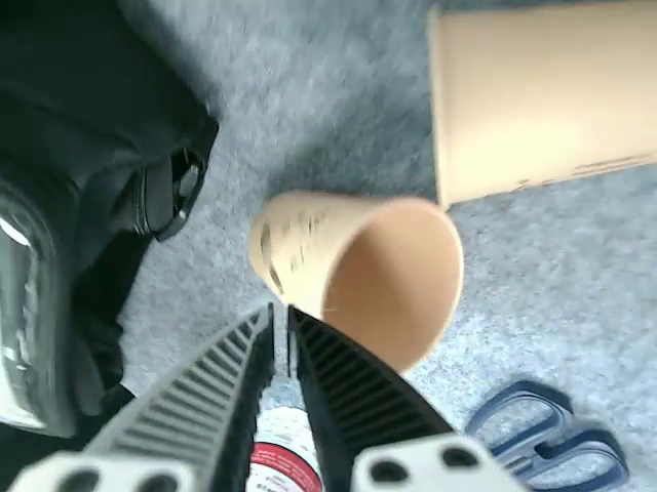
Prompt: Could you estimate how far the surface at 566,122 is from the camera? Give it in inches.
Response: 6.1 in

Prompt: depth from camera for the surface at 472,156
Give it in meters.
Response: 0.163 m

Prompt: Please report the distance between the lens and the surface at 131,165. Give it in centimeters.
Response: 21.8 cm

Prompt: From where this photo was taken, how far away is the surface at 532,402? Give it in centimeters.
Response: 27.2 cm

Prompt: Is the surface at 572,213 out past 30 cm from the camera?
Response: No

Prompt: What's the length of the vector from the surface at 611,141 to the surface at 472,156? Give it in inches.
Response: 1.8 in

